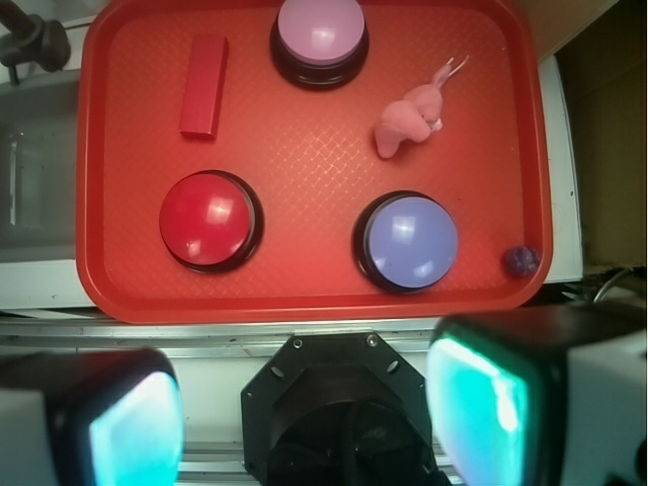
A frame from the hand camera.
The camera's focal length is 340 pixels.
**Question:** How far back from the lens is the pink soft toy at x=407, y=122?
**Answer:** Approx. 9.6in.

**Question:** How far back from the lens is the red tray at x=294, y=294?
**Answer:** Approx. 11.3in.

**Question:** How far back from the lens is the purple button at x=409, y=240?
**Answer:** Approx. 10.0in.

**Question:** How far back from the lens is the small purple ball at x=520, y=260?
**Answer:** Approx. 10.8in.

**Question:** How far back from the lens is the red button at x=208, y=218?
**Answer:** Approx. 10.1in.

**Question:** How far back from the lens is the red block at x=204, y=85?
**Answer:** Approx. 11.1in.

